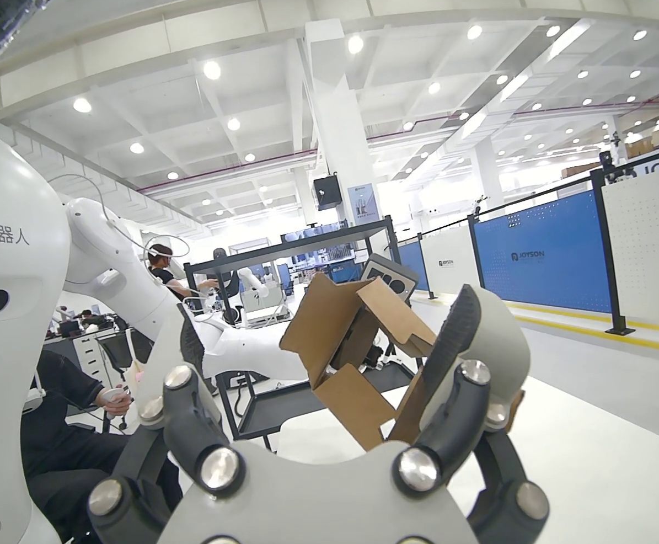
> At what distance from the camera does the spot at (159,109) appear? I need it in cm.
About 389.2 centimetres.
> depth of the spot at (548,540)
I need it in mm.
About 266 millimetres.
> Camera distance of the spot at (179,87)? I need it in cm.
About 361.9 centimetres.
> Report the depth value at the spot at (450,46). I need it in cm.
About 388.0 centimetres.
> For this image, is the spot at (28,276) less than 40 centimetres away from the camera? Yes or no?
Yes.
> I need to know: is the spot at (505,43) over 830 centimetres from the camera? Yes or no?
No.
